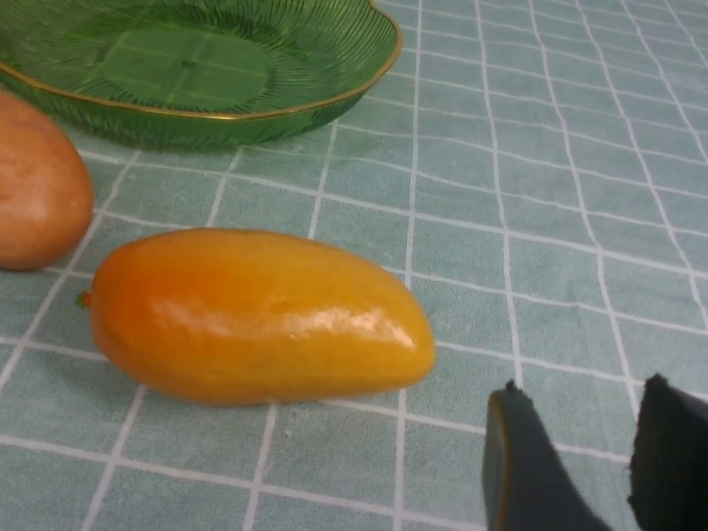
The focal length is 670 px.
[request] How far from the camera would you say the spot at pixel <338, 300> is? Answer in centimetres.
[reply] Looks like 21.6cm.
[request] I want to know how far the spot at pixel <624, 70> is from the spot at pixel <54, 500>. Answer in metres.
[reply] The distance is about 0.479m.
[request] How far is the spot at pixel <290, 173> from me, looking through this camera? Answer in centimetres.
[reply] 34.6cm.
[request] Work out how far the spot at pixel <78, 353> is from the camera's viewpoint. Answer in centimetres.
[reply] Roughly 24.4cm from the viewpoint.
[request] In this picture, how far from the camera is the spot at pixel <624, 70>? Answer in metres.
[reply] 0.513m, roughly.
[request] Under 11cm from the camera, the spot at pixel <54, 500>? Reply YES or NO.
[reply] NO
